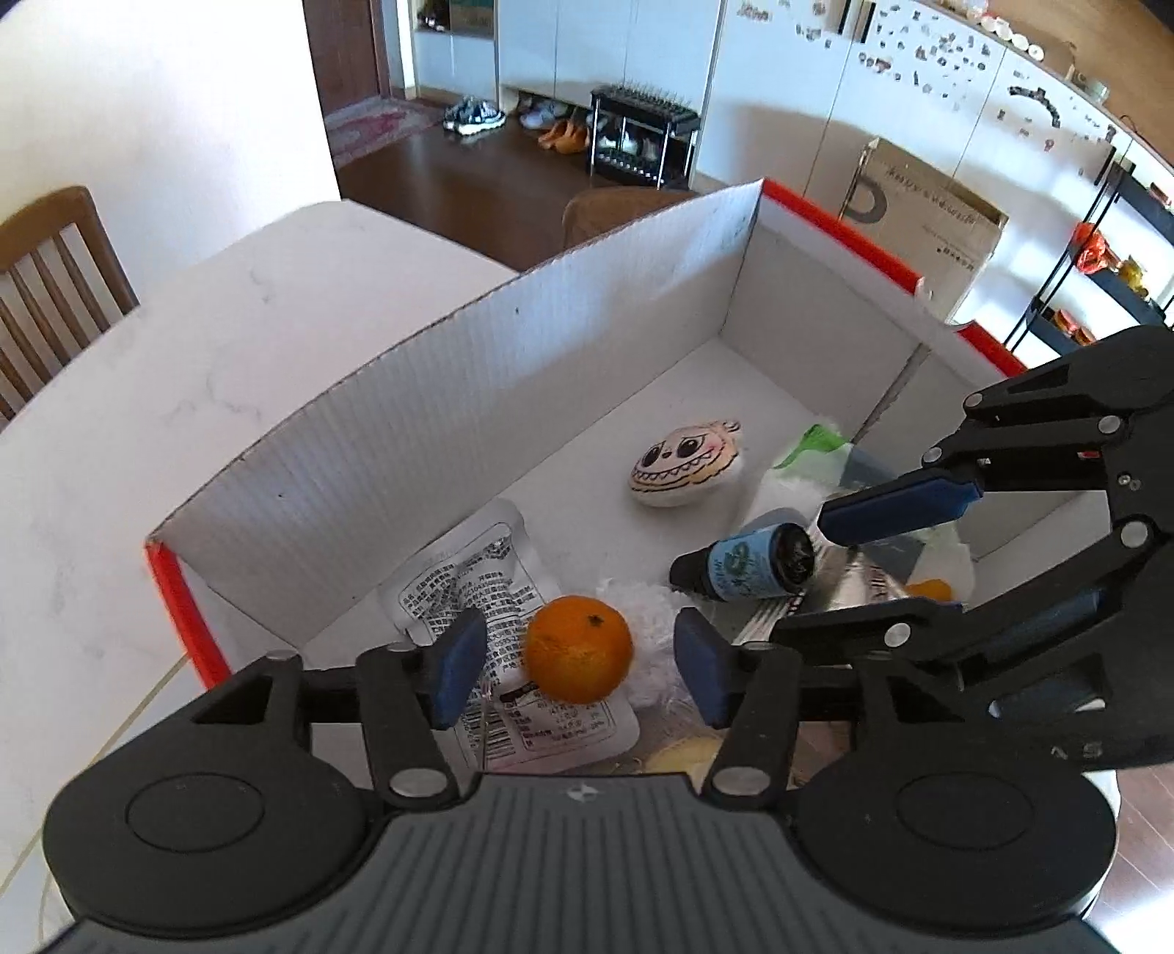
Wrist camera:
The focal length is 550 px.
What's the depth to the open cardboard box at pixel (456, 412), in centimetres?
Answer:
approximately 18.5 centimetres
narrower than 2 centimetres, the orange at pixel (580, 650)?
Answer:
no
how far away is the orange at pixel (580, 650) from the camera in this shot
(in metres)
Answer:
approximately 0.164 metres
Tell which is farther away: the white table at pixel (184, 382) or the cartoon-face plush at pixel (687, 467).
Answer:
the white table
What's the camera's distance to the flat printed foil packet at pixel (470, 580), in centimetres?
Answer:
approximately 20.5 centimetres
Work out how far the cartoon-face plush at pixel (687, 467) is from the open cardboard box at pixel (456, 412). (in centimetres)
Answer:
approximately 9.2 centimetres
